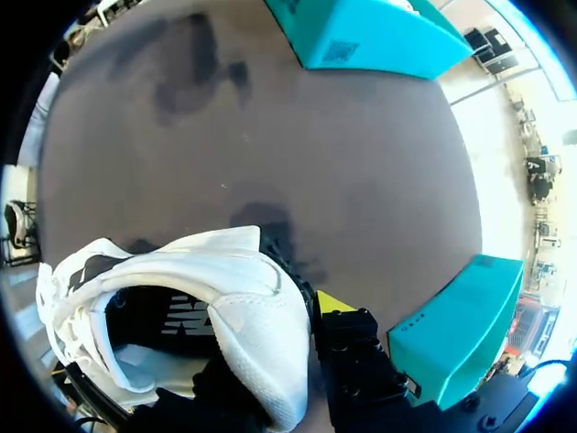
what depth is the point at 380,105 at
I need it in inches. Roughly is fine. Looks like 9 inches.
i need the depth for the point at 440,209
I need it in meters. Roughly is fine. Estimated at 0.25 meters.
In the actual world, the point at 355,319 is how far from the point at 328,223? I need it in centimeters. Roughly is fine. My estimate is 15 centimeters.
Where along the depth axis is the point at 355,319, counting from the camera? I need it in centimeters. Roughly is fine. It's roughly 8 centimeters from the lens.
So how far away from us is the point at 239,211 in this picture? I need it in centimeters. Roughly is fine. Maybe 20 centimeters.
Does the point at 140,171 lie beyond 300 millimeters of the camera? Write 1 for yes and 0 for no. 0
